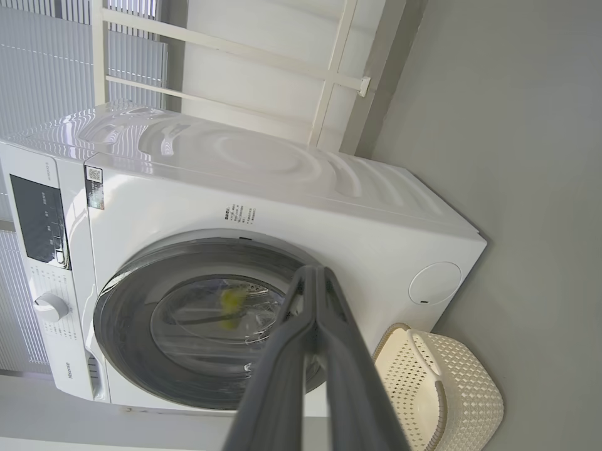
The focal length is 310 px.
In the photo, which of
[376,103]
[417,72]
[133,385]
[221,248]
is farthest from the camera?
[376,103]

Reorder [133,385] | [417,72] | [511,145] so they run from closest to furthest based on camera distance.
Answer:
[511,145] < [133,385] < [417,72]

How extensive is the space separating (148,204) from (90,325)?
294mm

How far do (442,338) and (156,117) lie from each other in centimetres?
70.4

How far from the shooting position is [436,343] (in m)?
0.513

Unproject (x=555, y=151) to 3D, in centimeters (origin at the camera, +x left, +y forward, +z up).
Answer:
(-38.6, 45.4, 11.2)

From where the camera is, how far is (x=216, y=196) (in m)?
0.449

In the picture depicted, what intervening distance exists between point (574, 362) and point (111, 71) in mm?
1392

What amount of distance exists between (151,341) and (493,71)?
34.00 inches

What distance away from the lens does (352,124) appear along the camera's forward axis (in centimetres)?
114.1

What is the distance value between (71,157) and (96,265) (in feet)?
0.578

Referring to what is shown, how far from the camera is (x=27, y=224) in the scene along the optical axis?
1.527 feet

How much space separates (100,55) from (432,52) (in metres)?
1.018

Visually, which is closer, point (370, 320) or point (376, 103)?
point (370, 320)

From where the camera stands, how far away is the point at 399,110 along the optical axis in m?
1.051

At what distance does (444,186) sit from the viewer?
2.349ft

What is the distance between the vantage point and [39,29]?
0.988m

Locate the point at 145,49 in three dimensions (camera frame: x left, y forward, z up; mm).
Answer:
(522, 1024, 592)

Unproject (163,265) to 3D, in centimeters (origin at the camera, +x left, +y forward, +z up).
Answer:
(20.3, 45.8, -5.9)

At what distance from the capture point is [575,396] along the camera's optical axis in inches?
14.56

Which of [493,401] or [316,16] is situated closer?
[493,401]

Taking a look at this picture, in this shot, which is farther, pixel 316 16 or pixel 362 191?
pixel 316 16

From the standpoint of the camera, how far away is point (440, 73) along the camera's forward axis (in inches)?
32.46
